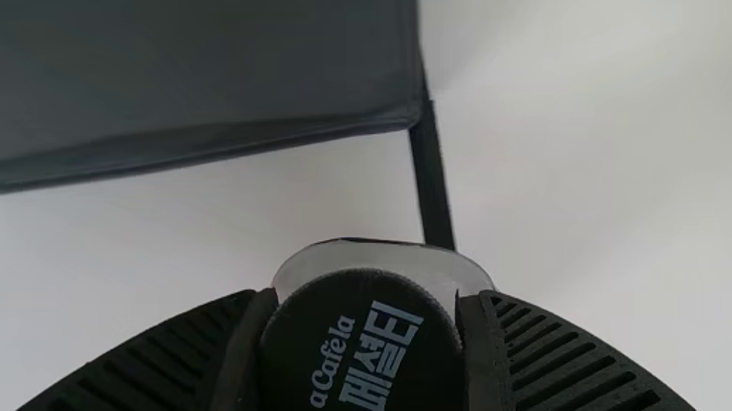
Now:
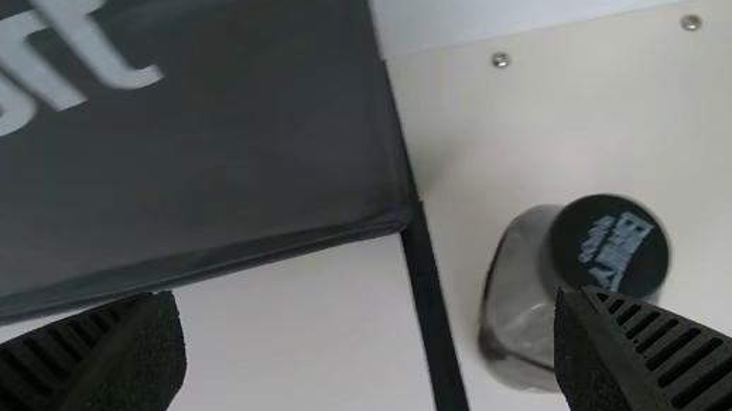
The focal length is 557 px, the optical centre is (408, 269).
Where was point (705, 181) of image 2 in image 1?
[717, 101]
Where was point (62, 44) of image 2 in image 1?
out of view
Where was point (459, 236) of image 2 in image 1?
[467, 137]
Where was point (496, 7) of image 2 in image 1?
out of view
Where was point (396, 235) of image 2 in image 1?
[404, 131]
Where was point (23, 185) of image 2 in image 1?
[34, 18]
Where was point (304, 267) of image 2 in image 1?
[310, 157]
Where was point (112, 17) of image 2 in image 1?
out of view
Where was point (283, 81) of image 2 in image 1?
out of view
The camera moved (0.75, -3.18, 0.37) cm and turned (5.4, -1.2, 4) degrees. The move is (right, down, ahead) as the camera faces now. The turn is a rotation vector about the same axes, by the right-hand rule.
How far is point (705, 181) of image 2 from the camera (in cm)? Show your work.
Match in image 1: (717, 101)
Lens distortion: small
With the camera's turn undone = (717, 101) rotated by (-5.4, 1.2, -4) degrees = (714, 134)
Shift in y = 134 - 181 = -47 px
Pixels from centre = 134 - 269 = -135 px
Depth = (focal length * move down - pixels from centre * move ahead) / shift = (557 * (-3.18) - (-135) * 0.37) / (-47) = (-1771.26 - (-49.95)) / (-47) = -1721.31 / (-47) = 36.6 cm
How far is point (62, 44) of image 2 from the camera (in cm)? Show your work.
Match in image 1: out of view, so can't triangulate
Estimated depth ~ 15.5 cm
